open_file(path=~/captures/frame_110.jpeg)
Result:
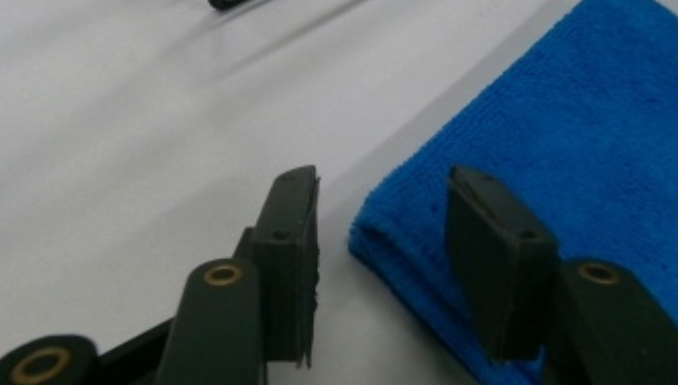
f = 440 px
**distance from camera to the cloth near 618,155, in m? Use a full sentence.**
The distance between the camera and the cloth near 618,155 comes out to 0.136 m.

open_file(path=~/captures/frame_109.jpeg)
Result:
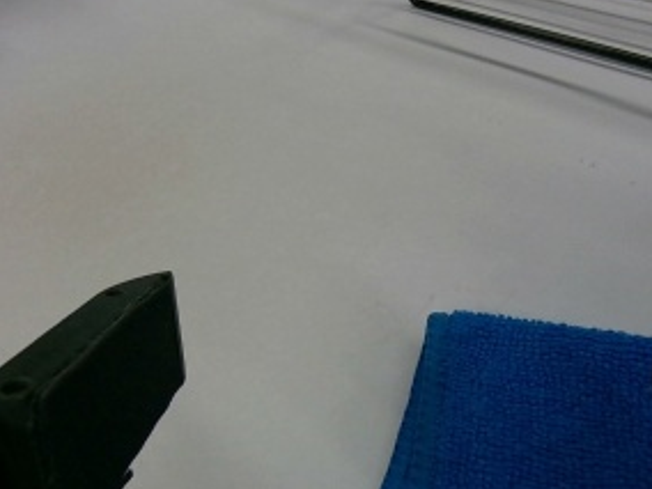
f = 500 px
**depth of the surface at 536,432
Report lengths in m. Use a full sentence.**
The distance between the lens and the surface at 536,432 is 0.125 m.

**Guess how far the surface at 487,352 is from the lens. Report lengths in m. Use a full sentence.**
Measured from the camera, the surface at 487,352 is 0.141 m away.

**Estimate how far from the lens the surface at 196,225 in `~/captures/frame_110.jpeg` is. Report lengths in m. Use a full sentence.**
The surface at 196,225 in `~/captures/frame_110.jpeg` sits 0.125 m from the camera.

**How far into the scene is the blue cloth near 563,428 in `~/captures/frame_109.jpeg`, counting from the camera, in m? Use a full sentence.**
The z-distance from the camera to the blue cloth near 563,428 in `~/captures/frame_109.jpeg` is 0.124 m.

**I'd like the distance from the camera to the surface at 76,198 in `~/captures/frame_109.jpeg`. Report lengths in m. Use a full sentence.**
The z-distance from the camera to the surface at 76,198 in `~/captures/frame_109.jpeg` is 0.238 m.

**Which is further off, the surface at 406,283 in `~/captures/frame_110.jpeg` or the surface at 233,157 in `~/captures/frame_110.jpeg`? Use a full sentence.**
As for the surface at 406,283 in `~/captures/frame_110.jpeg` and the surface at 233,157 in `~/captures/frame_110.jpeg`, the farther away is the surface at 233,157 in `~/captures/frame_110.jpeg`.

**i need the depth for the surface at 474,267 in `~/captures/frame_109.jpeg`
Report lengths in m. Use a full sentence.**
The surface at 474,267 in `~/captures/frame_109.jpeg` lies at roughly 0.162 m from the camera.

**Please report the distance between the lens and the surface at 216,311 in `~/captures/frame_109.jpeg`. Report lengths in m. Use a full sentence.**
In camera coordinates, the surface at 216,311 in `~/captures/frame_109.jpeg` has a depth of 0.178 m.

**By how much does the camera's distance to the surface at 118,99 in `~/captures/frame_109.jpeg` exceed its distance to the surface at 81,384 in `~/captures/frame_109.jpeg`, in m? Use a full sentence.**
Along the optical axis, the surface at 118,99 in `~/captures/frame_109.jpeg` lies beyond the surface at 81,384 in `~/captures/frame_109.jpeg` by 0.216 m.

